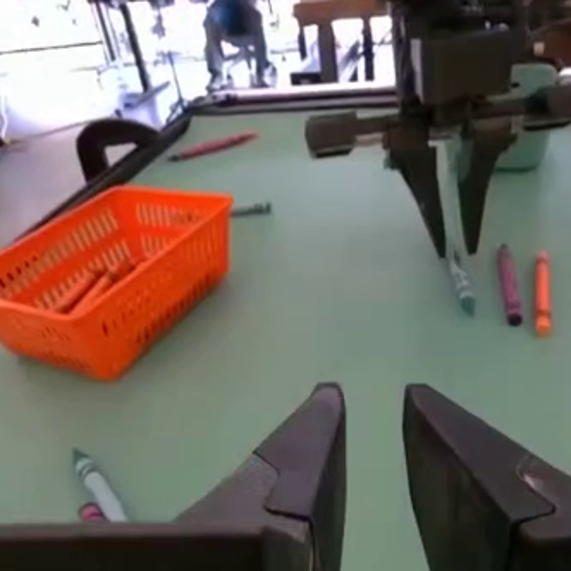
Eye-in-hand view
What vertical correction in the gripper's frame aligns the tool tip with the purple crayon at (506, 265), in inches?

1.8 inches down

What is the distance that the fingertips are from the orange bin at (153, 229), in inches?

14.9 inches

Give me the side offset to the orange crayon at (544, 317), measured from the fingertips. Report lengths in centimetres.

12.5 centimetres right

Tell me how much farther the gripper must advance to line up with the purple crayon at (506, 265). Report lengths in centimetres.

28.5 centimetres

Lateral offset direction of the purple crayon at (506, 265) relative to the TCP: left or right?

right

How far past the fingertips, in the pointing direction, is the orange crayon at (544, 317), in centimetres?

22.2 centimetres

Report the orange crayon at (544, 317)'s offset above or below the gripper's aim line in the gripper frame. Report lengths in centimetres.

6.2 centimetres down

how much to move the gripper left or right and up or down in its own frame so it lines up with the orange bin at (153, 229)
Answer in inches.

5.8 inches left, 1.3 inches down

